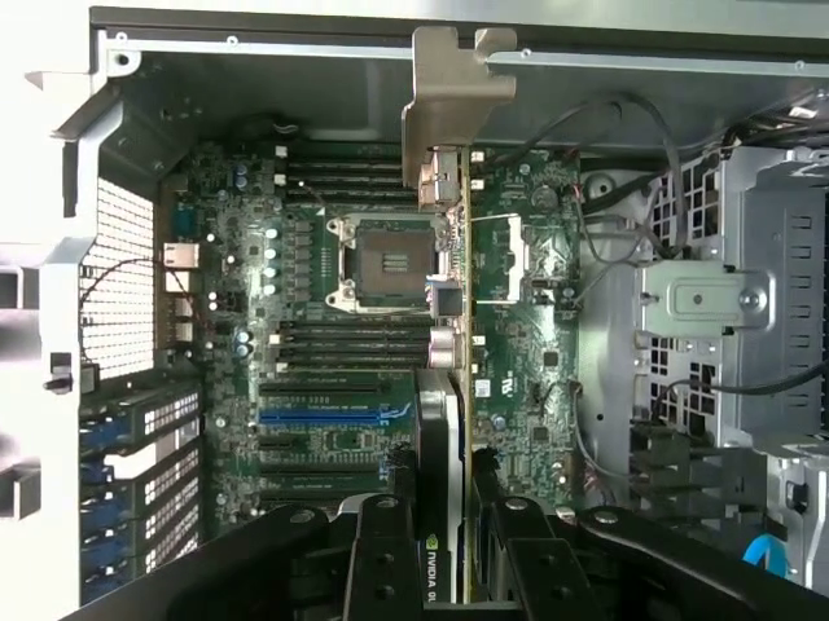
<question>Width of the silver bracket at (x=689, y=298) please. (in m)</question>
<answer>0.047 meters</answer>
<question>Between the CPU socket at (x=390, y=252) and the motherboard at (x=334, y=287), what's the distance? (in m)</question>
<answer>0.050 meters</answer>
